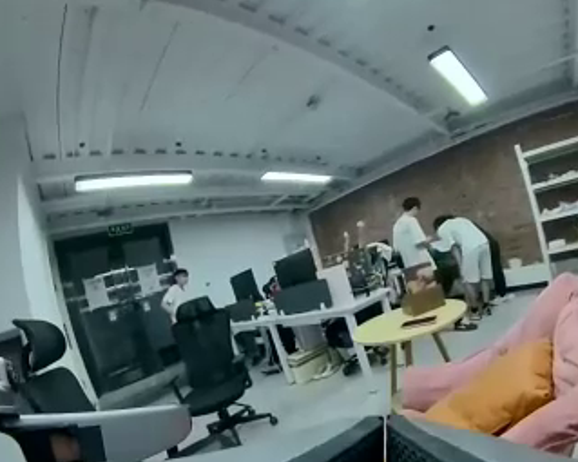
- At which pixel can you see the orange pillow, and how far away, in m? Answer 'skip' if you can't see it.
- (504,392), 0.3 m
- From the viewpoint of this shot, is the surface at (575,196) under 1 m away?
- no
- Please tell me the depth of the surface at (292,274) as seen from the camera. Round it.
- 2.5 m
